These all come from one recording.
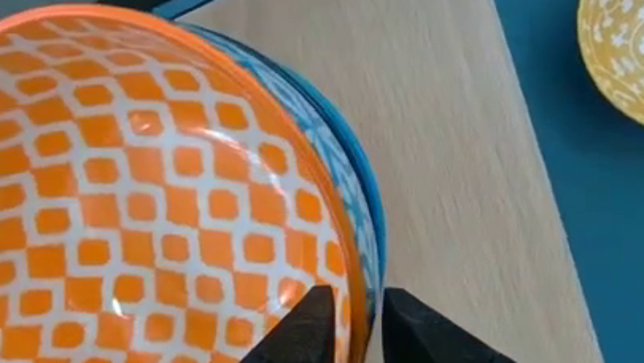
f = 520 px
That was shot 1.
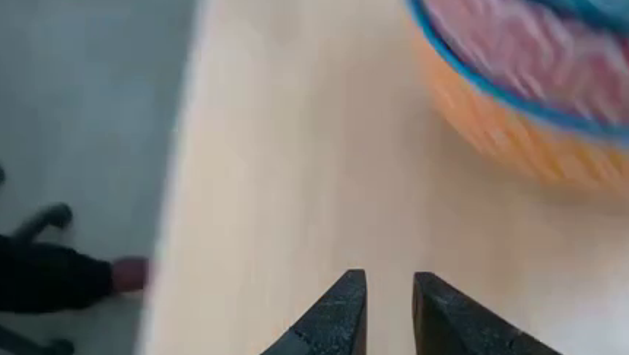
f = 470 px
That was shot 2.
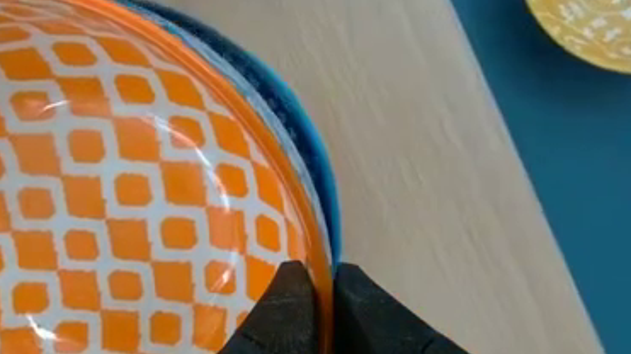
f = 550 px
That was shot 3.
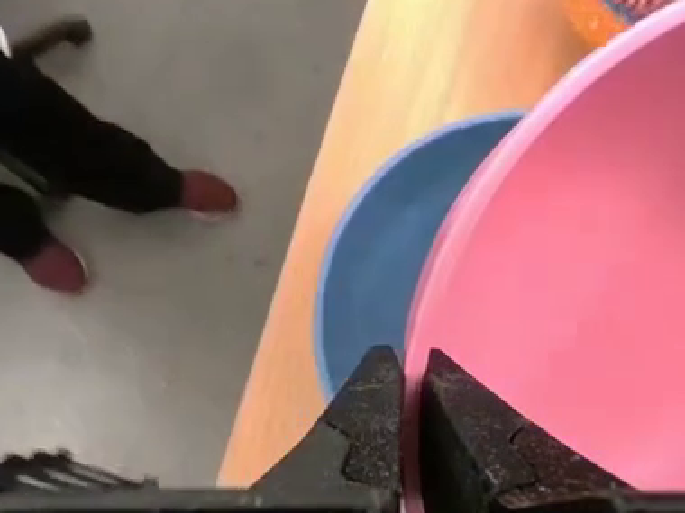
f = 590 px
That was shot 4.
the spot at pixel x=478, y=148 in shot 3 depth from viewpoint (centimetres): 20.3
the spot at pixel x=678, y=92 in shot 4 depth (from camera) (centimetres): 11.1
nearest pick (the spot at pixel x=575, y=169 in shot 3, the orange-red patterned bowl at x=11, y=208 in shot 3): orange-red patterned bowl at x=11, y=208 in shot 3
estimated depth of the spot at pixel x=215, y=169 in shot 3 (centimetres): 13.8
